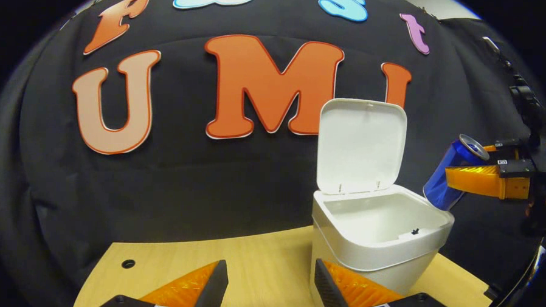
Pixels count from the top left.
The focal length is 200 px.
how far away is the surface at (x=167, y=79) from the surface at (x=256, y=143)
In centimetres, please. 29.0cm
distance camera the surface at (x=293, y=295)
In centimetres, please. 35.0cm
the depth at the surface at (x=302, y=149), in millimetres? 529mm
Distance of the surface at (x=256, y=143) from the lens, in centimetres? 49.0cm
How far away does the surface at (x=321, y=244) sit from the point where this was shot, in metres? 0.269m
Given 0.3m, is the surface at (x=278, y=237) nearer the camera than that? no
